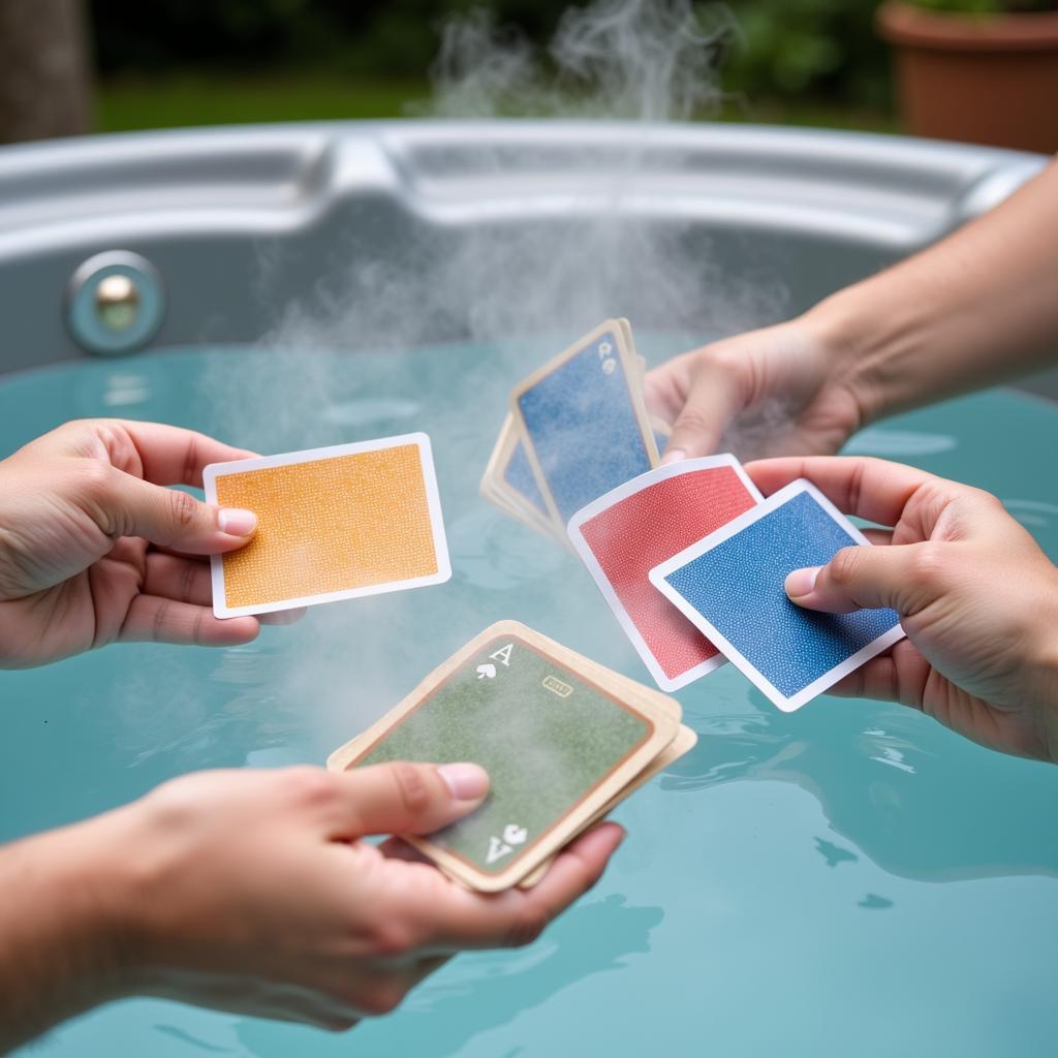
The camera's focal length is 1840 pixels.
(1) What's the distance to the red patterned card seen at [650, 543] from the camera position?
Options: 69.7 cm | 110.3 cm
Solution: 69.7 cm
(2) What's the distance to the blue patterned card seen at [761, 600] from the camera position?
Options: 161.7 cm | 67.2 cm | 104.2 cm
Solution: 67.2 cm
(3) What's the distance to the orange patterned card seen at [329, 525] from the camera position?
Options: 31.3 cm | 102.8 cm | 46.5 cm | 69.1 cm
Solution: 69.1 cm
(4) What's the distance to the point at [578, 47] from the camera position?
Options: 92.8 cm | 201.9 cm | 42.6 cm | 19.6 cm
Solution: 92.8 cm
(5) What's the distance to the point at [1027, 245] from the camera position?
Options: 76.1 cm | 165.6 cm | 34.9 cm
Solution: 76.1 cm
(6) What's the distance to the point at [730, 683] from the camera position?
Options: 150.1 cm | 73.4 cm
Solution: 73.4 cm
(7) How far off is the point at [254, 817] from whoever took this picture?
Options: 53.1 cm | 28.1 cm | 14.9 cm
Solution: 53.1 cm
